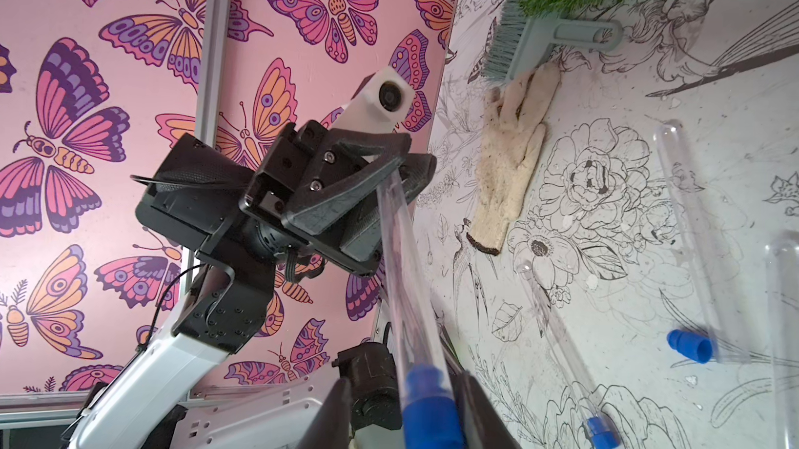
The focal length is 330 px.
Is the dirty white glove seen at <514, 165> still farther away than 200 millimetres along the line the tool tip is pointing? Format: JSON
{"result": true}

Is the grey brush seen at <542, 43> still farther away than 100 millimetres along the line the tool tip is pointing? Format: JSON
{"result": true}

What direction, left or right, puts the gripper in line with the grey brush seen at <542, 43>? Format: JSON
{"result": "right"}

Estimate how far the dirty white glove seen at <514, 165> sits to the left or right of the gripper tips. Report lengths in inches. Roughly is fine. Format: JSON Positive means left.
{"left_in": -5}

